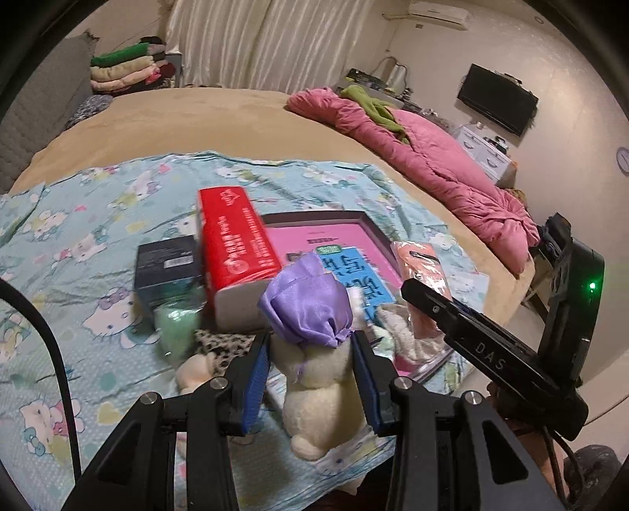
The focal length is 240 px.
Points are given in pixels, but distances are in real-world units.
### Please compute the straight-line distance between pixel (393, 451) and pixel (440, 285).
They're about 206 mm apart.

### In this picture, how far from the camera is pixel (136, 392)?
It's roughly 175 mm from the lens.

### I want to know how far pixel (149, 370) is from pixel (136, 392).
Around 30 mm, point to point.

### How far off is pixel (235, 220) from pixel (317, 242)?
About 163 mm.

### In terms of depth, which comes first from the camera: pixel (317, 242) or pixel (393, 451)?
Pixel (393, 451) is closer.

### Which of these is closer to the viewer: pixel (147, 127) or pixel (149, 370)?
Pixel (149, 370).

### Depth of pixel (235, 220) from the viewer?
Estimated at 257 mm.

